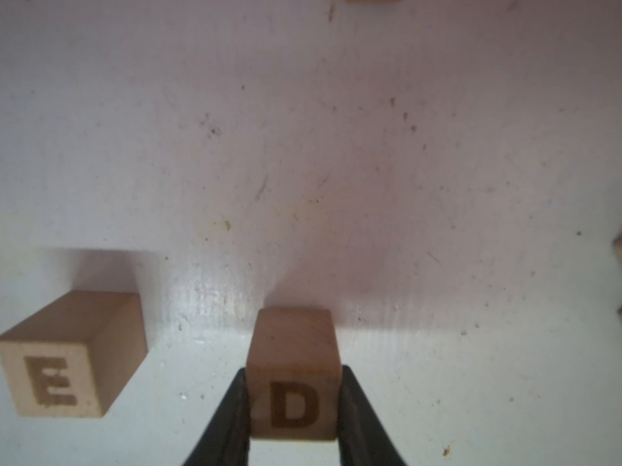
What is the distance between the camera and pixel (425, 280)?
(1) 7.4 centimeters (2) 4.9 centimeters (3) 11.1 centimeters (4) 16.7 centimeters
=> 3
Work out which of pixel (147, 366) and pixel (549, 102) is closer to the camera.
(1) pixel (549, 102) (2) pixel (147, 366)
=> 1
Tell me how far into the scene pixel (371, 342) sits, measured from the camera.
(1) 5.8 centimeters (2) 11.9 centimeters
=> 2
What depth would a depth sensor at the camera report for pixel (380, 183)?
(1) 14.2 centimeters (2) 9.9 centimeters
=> 2
